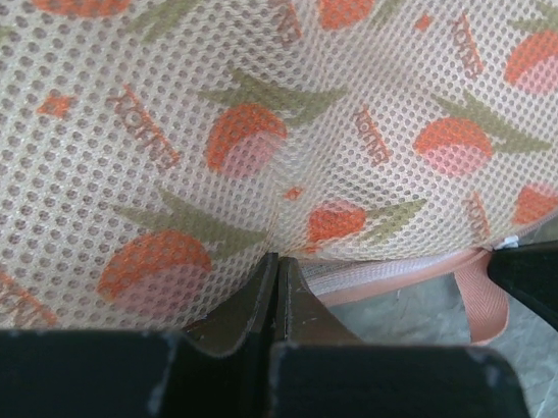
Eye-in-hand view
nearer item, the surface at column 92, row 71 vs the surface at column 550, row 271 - the surface at column 92, row 71
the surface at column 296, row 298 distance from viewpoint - 10 centimetres
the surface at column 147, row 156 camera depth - 10 centimetres
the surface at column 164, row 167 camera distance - 10 centimetres
